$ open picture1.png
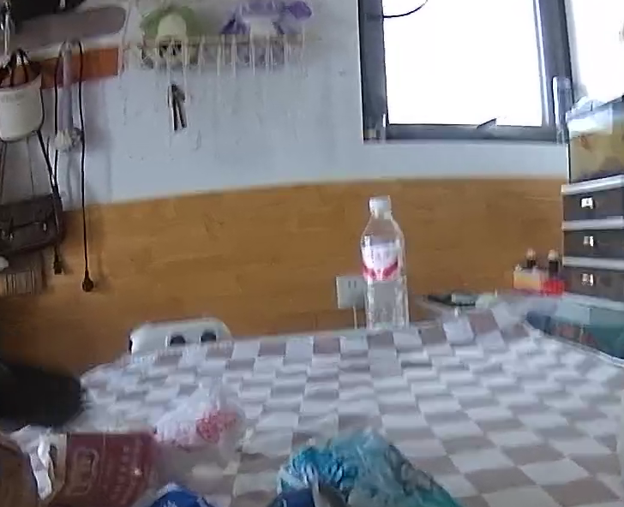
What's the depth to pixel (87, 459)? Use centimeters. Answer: 37.1 cm
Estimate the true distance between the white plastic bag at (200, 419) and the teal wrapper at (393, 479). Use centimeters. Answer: 13.8 cm
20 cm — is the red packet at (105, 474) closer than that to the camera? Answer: No
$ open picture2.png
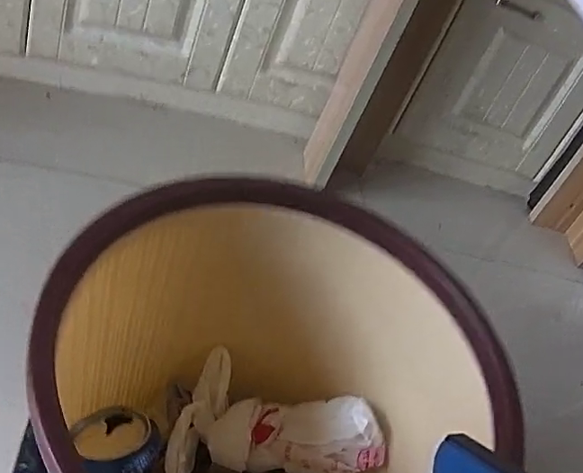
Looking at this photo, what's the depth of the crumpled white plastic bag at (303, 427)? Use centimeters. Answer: 43.5 cm
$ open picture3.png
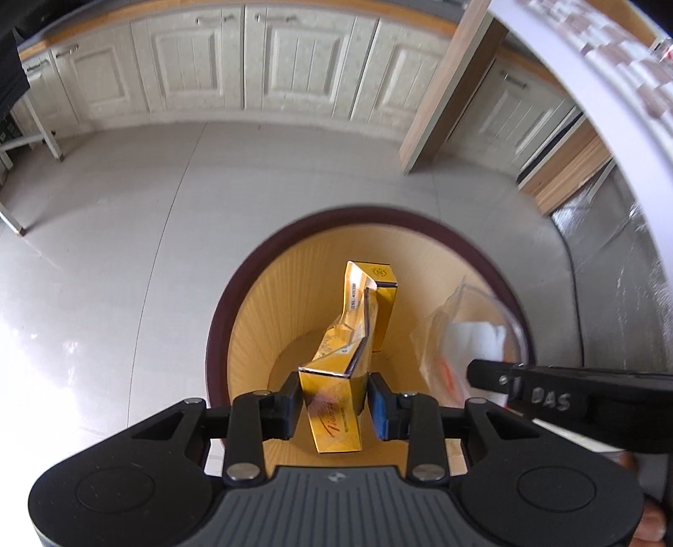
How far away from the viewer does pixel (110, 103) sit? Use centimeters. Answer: 70.4 cm
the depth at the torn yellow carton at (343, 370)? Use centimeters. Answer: 12.1 cm
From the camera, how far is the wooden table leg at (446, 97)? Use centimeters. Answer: 63.5 cm
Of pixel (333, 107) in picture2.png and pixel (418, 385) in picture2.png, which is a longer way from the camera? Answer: Pixel (333, 107) in picture2.png
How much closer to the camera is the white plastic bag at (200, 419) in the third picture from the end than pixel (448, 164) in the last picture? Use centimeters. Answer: 61.8 cm
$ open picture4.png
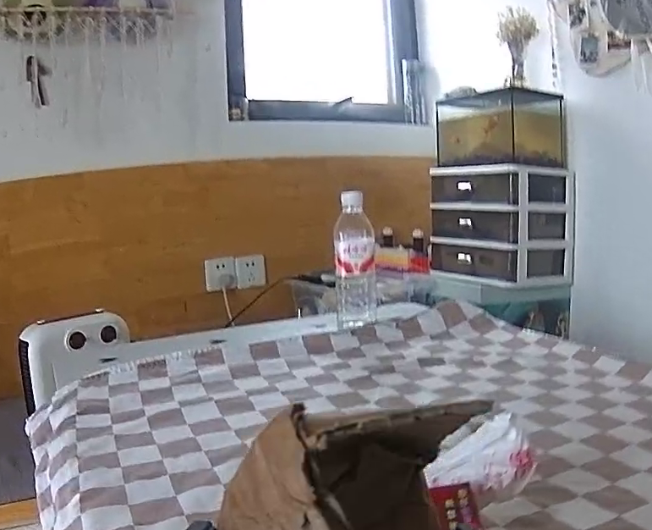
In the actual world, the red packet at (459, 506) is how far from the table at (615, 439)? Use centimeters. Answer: 26.0 cm
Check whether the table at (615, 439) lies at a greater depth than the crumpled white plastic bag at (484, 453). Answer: Yes
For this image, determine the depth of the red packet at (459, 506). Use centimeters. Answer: 33.2 cm
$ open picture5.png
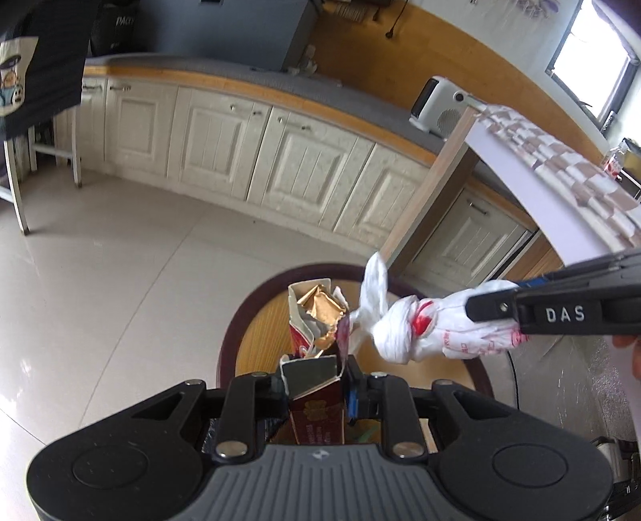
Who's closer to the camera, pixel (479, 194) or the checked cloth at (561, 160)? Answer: The checked cloth at (561, 160)
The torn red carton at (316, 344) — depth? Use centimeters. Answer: 12.0 cm
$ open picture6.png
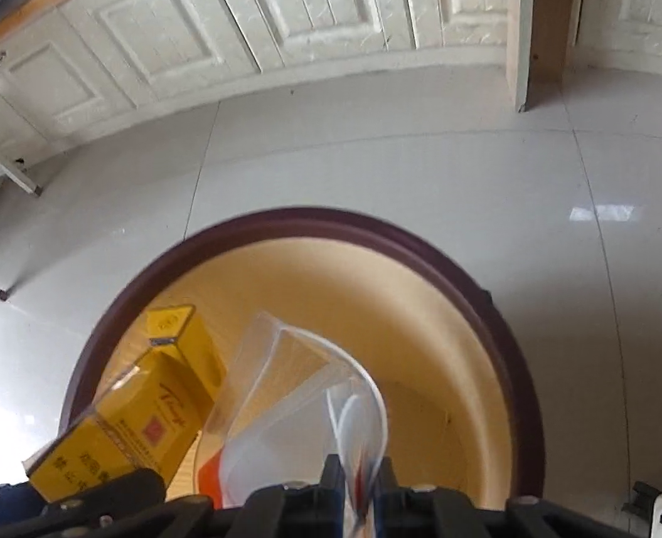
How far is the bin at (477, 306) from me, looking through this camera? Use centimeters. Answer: 18.8 cm
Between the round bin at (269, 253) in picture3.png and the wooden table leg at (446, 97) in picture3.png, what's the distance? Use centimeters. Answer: 73.0 cm
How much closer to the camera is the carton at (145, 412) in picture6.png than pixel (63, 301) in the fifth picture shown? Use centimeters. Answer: 45.3 cm
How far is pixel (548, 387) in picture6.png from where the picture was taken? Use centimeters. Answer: 62.1 cm
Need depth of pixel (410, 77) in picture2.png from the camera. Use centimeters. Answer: 109.6 cm
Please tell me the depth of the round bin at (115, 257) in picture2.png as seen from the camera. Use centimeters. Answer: 34.0 cm
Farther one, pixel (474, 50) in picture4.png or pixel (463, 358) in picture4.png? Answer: Pixel (474, 50) in picture4.png
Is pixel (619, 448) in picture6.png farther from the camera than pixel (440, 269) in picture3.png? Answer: Yes
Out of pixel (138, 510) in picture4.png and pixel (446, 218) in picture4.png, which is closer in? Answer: Pixel (138, 510) in picture4.png
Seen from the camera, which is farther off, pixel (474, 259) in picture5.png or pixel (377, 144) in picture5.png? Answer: Pixel (474, 259) in picture5.png
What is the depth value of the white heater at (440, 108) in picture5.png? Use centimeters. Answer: 86.0 cm
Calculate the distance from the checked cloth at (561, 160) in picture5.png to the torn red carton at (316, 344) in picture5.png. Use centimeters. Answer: 41.8 cm
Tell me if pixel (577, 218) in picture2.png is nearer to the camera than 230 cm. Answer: Yes
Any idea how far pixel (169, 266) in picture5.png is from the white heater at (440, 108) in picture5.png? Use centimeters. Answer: 106.3 cm
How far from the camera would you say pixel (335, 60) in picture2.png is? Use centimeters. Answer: 115.0 cm
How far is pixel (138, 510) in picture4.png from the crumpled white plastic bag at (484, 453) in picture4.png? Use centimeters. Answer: 25.2 cm
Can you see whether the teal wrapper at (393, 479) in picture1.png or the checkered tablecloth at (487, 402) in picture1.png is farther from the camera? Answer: The checkered tablecloth
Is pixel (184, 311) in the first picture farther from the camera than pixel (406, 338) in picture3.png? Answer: Yes
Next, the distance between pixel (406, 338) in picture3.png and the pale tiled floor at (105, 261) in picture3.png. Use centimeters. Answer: 78.5 cm
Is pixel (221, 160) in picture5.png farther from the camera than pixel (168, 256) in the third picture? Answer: Yes
